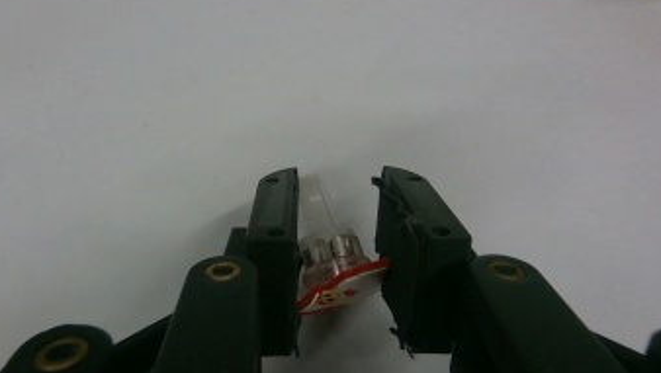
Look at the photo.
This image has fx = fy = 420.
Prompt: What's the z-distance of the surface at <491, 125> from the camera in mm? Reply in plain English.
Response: Around 140 millimeters.

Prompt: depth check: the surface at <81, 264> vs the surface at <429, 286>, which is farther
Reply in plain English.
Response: I think the surface at <81, 264>.

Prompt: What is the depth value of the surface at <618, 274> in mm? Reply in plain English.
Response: Approximately 119 millimeters.

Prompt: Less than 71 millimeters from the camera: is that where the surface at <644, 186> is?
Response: No.

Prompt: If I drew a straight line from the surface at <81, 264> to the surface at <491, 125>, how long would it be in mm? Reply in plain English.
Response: Roughly 132 millimeters in a straight line.

